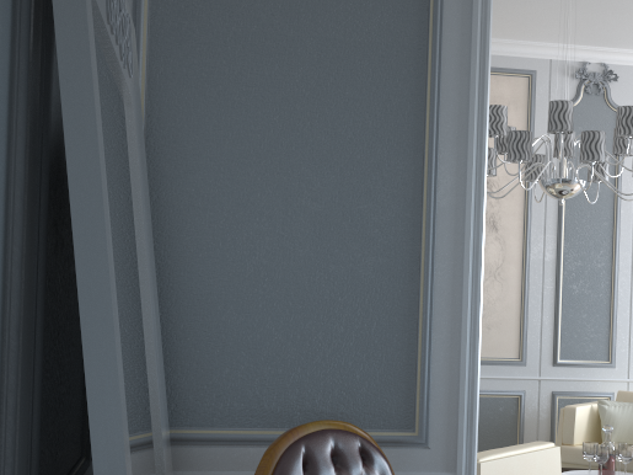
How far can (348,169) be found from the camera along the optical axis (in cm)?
295

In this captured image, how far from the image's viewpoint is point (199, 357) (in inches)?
114

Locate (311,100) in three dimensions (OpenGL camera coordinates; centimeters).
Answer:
(-1, 37, -295)

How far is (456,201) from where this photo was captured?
298 centimetres

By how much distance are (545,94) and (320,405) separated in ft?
14.2

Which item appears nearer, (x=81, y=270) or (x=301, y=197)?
(x=81, y=270)

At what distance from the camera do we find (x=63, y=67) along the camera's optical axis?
1394 millimetres

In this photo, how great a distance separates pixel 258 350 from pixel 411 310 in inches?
16.7

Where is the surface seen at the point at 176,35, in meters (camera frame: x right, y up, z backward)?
(-0.36, 0.53, -2.92)

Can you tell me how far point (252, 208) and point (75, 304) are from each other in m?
0.83

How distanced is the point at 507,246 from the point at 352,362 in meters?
3.95

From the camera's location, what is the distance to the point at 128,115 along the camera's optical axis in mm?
2528

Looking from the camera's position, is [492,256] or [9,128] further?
[492,256]

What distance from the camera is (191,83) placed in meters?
2.92

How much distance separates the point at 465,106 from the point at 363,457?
99 centimetres

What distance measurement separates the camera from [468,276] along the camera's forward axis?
296cm

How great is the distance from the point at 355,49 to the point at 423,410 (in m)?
0.99

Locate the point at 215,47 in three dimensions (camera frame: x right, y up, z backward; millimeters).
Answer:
(-262, 497, -2927)

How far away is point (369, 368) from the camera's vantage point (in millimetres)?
2928

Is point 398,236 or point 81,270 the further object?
point 398,236

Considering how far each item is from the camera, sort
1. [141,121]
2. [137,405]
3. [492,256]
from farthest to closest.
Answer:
[492,256], [141,121], [137,405]

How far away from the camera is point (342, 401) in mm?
2917

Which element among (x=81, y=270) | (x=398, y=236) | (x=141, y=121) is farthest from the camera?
(x=398, y=236)
